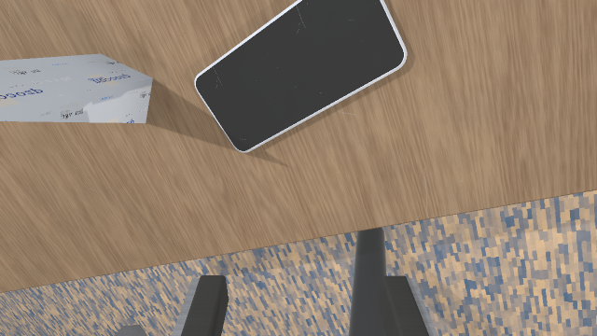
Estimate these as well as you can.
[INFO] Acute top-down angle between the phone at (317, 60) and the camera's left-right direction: 32 deg
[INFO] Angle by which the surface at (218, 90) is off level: 0 deg
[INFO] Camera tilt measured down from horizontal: 63 deg
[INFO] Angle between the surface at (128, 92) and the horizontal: 90 deg
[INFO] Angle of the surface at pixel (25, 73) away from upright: 0 deg
